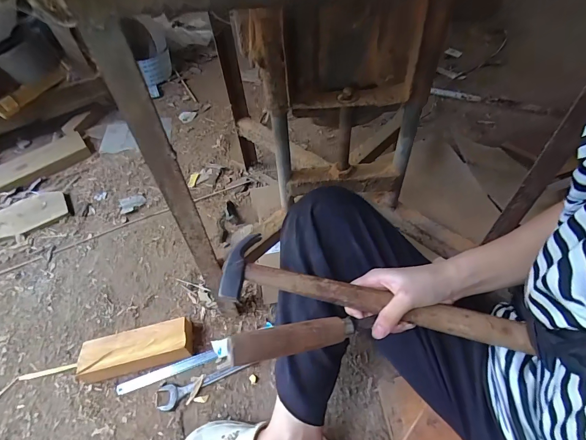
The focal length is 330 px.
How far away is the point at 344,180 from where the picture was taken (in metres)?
0.611

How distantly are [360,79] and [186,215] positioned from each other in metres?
0.323

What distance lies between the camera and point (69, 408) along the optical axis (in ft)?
2.099

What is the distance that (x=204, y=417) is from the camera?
1.999 ft

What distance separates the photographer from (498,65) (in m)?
1.314

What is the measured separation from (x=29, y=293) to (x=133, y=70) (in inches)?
30.97

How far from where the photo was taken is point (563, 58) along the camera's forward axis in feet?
3.958

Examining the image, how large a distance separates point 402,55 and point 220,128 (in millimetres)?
857

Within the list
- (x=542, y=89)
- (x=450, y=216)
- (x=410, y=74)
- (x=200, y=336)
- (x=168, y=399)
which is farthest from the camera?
(x=542, y=89)

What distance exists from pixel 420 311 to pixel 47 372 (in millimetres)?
752

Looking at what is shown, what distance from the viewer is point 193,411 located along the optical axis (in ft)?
2.022

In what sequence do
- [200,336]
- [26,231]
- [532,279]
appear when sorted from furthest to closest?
1. [26,231]
2. [200,336]
3. [532,279]

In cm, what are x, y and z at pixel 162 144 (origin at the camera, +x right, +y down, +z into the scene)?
(-14.3, -8.3, 36.4)

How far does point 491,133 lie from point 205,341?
3.553ft

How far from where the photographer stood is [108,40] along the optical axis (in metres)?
0.277

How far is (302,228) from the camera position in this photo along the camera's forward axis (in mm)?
484

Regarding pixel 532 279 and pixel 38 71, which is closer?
pixel 532 279

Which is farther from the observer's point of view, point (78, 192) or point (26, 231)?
point (78, 192)

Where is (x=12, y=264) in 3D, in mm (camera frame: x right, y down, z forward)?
(-737, 116, 873)

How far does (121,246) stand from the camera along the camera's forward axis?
2.892 ft

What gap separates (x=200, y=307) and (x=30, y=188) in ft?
2.429

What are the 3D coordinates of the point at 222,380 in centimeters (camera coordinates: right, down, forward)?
(-13.7, 31.3, 65.0)

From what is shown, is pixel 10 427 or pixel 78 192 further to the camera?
pixel 78 192
